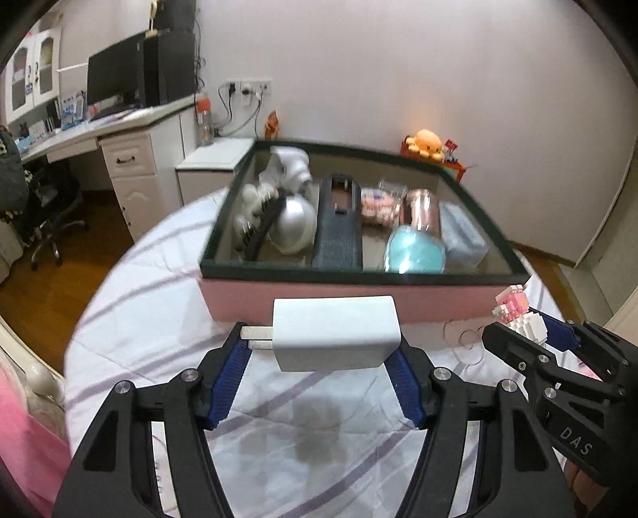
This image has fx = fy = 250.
| the spot at pixel <376, 238> observed depth (cm) | 25.2 |
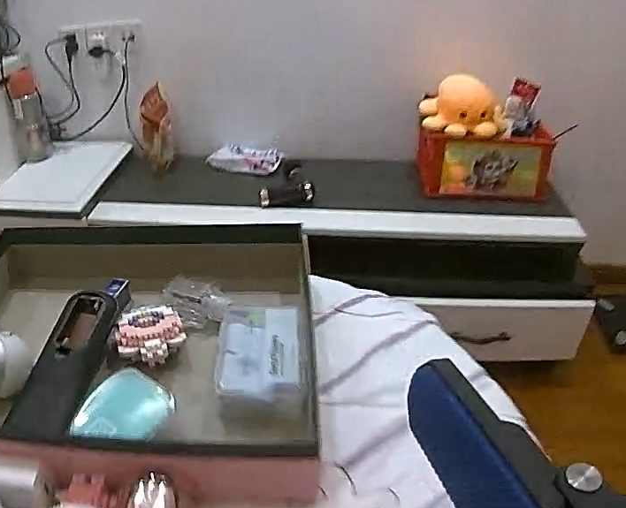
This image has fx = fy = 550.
| the spot at pixel <32, 343> observed depth (cm) | 40.1 |
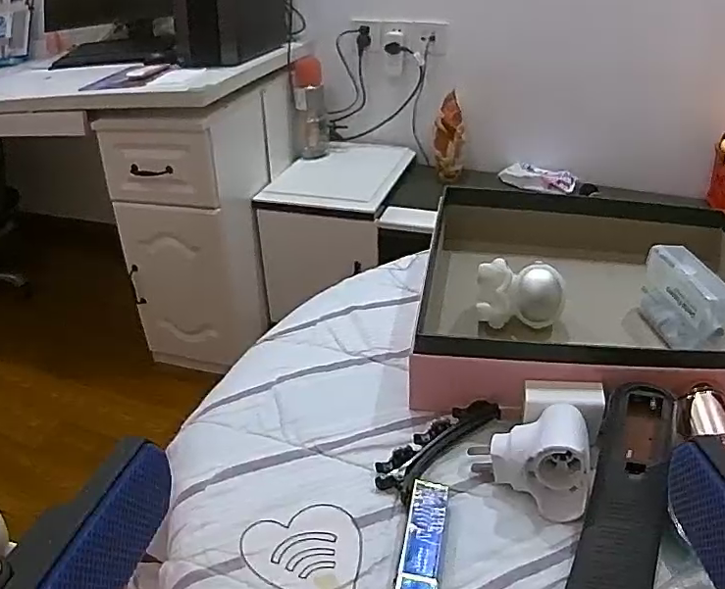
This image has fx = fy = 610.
| the spot at pixel <279, 250> observed depth (cm) | 143.5 |
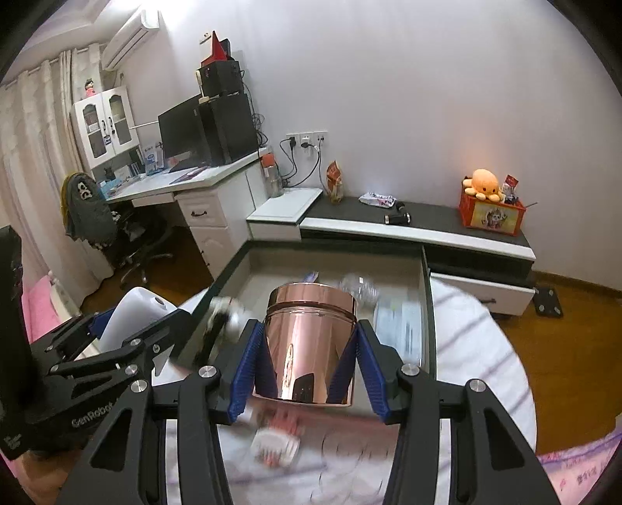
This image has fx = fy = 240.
| the spot at pixel <204, 330> observed depth (cm) | 28.8 |
